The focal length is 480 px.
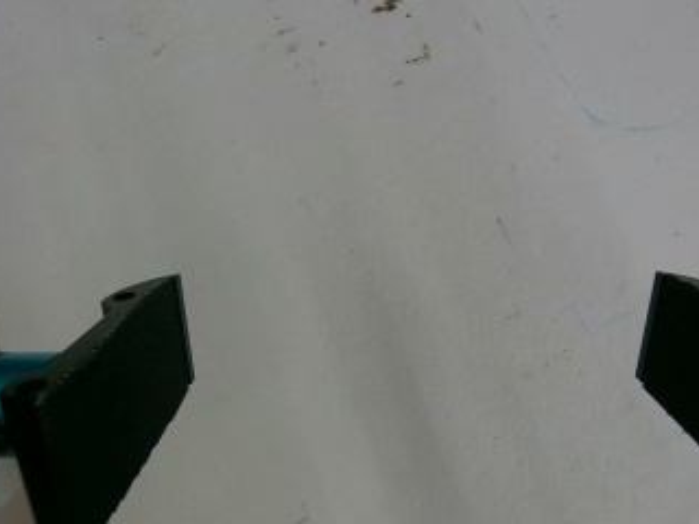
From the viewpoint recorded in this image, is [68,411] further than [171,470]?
No

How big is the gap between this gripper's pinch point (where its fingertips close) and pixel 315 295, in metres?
0.11

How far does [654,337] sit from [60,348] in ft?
0.77

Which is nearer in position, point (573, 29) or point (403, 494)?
point (403, 494)

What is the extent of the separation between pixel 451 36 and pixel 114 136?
0.18 meters

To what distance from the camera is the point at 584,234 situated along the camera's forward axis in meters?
0.22

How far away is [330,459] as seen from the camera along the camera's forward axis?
0.692ft

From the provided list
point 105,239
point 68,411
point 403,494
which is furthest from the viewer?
point 105,239

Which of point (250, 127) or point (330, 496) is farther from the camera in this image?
point (250, 127)

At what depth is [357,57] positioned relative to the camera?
238mm

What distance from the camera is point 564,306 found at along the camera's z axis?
0.22m

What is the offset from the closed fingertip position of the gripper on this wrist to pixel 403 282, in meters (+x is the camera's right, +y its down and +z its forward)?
(0.013, 0.003, 0.109)

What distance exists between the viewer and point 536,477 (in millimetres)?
207

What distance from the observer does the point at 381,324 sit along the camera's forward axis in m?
0.22

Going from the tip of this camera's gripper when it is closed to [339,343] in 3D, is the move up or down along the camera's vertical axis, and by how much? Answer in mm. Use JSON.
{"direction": "down", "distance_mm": 31}

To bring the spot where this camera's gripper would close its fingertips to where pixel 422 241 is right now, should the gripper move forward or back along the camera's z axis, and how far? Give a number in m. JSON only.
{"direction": "forward", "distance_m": 0.112}

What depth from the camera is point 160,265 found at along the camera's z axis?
22.6 cm

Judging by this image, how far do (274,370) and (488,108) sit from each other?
16.3cm

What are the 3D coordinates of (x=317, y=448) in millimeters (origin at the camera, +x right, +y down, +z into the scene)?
(-14, 83, 212)

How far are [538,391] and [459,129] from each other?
129 mm

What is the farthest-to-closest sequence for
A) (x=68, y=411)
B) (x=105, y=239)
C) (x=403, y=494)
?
(x=105, y=239)
(x=403, y=494)
(x=68, y=411)

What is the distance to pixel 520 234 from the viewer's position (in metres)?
0.22

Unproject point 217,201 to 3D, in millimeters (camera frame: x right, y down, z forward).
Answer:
(-63, -29, 230)

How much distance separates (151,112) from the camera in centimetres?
23.8

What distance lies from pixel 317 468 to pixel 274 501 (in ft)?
0.08

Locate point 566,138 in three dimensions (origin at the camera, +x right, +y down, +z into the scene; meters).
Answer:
(0.106, -0.060, 0.229)

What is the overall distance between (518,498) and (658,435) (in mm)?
69
